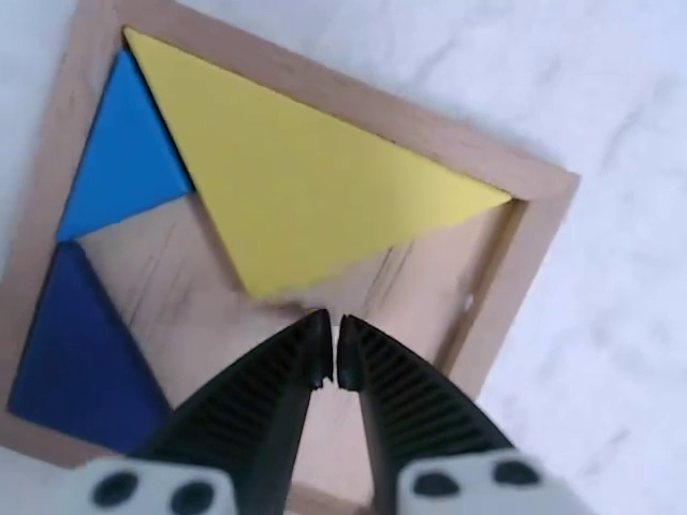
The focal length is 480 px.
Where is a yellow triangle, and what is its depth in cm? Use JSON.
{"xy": [306, 193], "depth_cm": 12.2}
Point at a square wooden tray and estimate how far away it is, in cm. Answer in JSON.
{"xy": [447, 292], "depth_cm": 13.2}
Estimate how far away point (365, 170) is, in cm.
12.1
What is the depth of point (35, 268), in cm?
12.5
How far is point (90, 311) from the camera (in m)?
0.126
